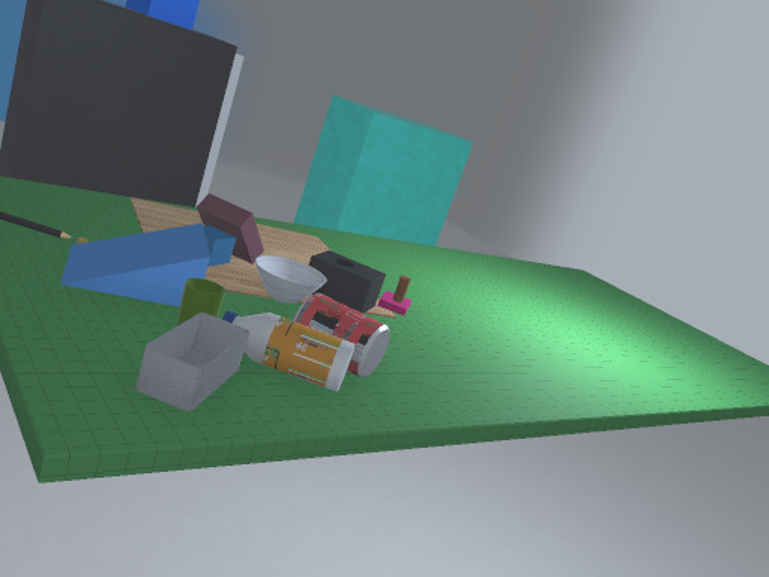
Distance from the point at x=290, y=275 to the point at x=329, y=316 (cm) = 24.6 centimetres
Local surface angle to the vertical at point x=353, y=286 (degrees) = 0 degrees
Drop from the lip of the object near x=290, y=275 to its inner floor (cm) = 4.2 centimetres
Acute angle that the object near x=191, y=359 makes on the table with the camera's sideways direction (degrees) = 79 degrees
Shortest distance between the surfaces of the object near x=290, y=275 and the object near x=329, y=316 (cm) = 7.8 centimetres
